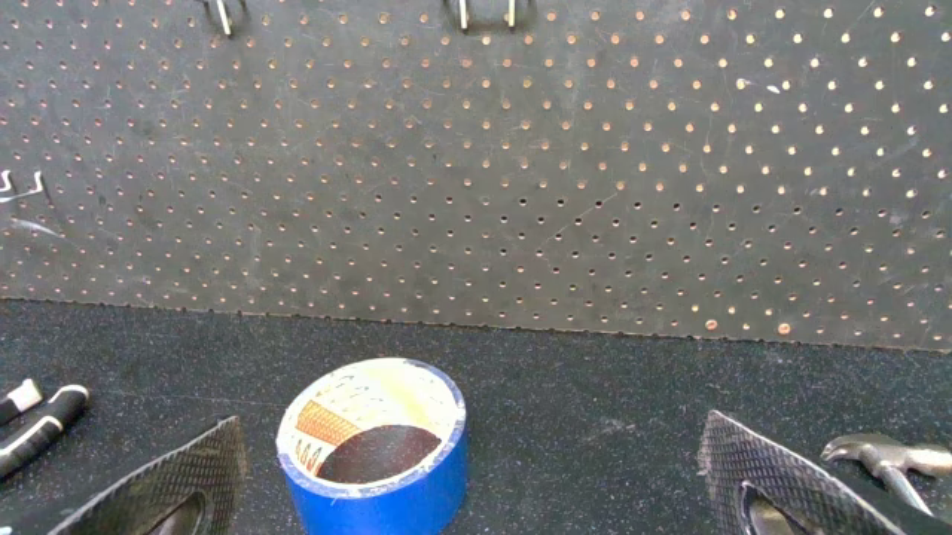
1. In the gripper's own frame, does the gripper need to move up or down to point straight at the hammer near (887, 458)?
down
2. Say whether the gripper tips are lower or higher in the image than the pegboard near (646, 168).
lower
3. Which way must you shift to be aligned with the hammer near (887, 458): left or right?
right
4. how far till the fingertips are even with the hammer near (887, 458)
111 mm
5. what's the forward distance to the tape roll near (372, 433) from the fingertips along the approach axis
136 mm
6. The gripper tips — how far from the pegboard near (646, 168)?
260 mm
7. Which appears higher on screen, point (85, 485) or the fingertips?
the fingertips
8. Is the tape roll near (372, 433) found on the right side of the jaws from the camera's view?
no
